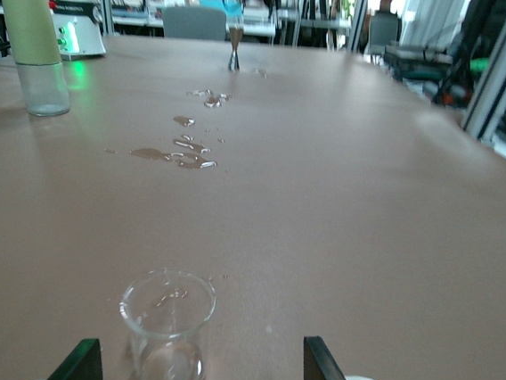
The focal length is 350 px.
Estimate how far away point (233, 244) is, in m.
0.326
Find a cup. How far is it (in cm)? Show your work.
Position in the image: (167, 305)
Edges: (130, 334), (206, 334)
Size in pixels = 206 - 130 = 76 px
Actual size ~ 5.2 cm
Distance = focal length * actual size / size in pixels = 350 * 5.2 / 76 = 23.9 cm
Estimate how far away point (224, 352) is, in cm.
22.8
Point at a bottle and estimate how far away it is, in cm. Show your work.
Position in the image: (27, 17)
Edges: (15, 60), (58, 51)
Size in pixels = sqrt((58 - 15)**2 + (60 - 51)**2) = 44 px
Actual size ~ 6.7 cm
Distance = focal length * actual size / size in pixels = 350 * 6.7 / 44 = 53.3 cm
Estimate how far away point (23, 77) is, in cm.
56.8
